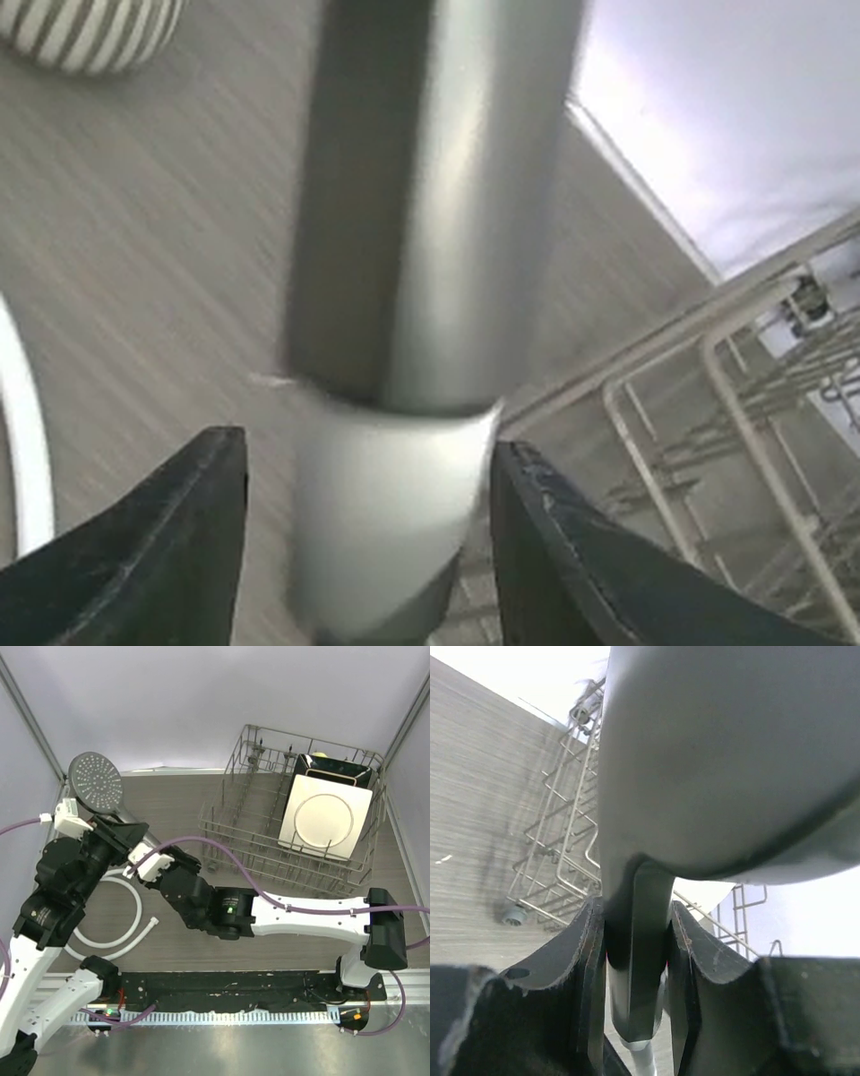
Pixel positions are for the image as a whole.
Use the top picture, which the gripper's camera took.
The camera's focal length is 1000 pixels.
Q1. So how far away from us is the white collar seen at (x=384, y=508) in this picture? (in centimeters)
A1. 11.0

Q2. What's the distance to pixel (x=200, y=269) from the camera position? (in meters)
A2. 0.474

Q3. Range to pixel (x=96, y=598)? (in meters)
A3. 0.083

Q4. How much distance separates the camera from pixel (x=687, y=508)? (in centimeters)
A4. 60.5

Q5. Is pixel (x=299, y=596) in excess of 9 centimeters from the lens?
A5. yes

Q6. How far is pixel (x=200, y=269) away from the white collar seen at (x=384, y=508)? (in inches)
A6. 15.0

